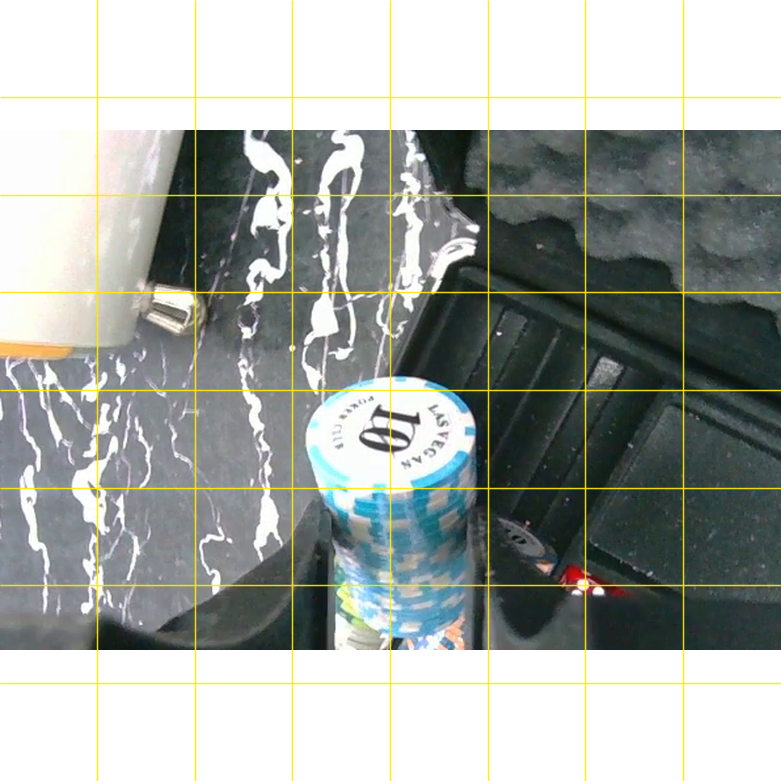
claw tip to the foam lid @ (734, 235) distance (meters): 0.115
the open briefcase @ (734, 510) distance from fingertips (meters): 0.141
